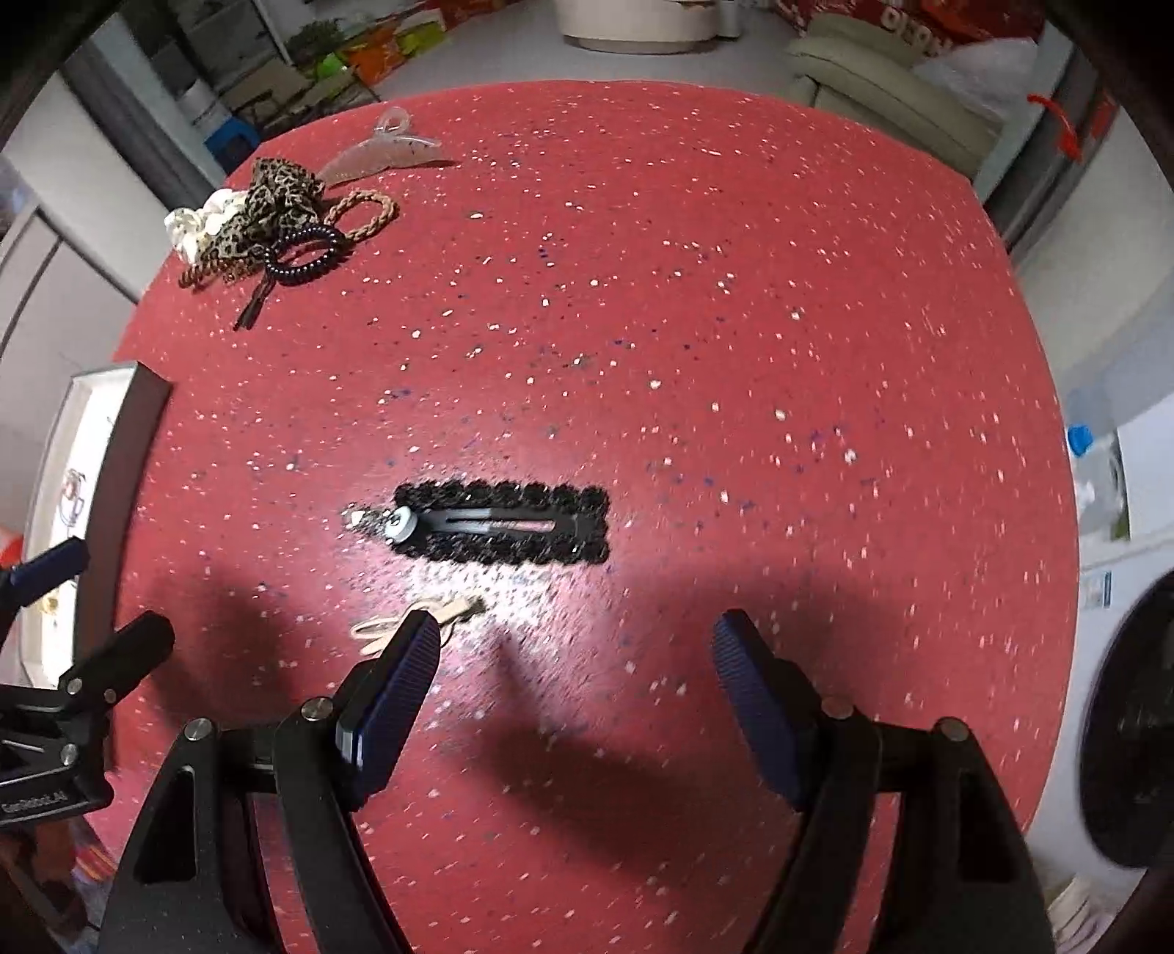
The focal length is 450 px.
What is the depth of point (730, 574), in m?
0.151
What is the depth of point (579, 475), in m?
0.165
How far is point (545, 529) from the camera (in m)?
0.158
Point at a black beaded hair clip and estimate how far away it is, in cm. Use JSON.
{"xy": [478, 521], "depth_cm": 15.8}
